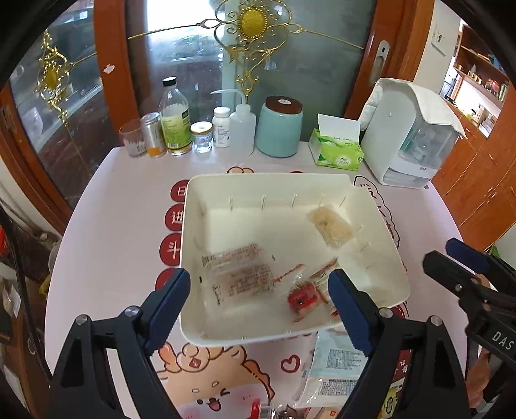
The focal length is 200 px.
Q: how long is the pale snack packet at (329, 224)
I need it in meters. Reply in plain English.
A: Tip to tip, the pale snack packet at (329, 224) measures about 0.084 meters.
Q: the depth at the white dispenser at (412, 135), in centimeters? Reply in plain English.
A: The white dispenser at (412, 135) lies at roughly 34.2 centimeters from the camera.
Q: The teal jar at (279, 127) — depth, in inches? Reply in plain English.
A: The distance between the lens and the teal jar at (279, 127) is 16.3 inches.
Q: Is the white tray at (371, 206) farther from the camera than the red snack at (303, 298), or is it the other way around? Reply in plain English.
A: Between the red snack at (303, 298) and the white tray at (371, 206), the one that lies farther from the camera is the white tray.
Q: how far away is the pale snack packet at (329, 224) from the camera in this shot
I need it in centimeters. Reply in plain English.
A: The distance between the lens and the pale snack packet at (329, 224) is 34.3 centimeters.
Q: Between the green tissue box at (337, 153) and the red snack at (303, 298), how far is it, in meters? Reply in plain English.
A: The actual distance between the red snack at (303, 298) and the green tissue box at (337, 153) is close to 0.353 meters.
